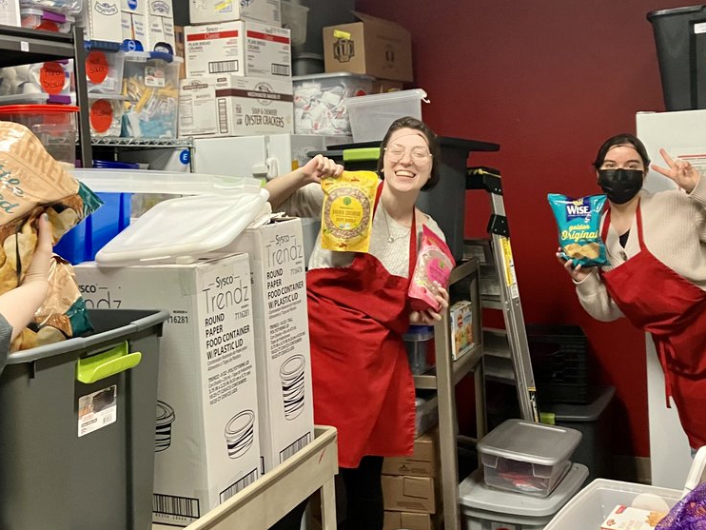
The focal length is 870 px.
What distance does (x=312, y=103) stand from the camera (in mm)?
3935

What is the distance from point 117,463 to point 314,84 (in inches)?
118

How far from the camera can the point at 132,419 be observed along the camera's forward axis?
1.14 meters

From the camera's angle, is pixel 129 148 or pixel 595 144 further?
pixel 595 144

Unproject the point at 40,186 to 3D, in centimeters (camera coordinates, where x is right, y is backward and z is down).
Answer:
(-40, -110, -10)

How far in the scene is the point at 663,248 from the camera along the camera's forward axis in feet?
9.83

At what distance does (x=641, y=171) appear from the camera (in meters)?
3.09

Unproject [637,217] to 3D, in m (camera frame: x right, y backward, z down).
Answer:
(1.01, -3.10, -0.17)

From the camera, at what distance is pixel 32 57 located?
7.41 ft

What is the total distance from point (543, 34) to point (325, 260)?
1.91 m

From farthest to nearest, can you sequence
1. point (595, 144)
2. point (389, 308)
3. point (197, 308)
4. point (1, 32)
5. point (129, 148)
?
1. point (595, 144)
2. point (129, 148)
3. point (389, 308)
4. point (1, 32)
5. point (197, 308)

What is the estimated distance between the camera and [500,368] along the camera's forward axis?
146 inches

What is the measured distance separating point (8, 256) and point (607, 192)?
2483 millimetres

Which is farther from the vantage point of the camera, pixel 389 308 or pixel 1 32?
pixel 389 308

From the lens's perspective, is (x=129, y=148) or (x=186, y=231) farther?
(x=129, y=148)

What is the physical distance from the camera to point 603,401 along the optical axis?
3713 mm

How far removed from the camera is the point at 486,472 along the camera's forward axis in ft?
10.6

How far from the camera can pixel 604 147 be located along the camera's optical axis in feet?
10.3

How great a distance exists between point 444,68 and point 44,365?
3.57 m

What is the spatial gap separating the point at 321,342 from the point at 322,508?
1.22 m

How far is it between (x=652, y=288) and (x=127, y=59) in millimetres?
2018

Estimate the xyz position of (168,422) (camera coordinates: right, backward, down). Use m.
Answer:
(-0.26, -1.23, 0.22)

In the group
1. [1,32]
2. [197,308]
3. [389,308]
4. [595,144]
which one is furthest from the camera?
[595,144]
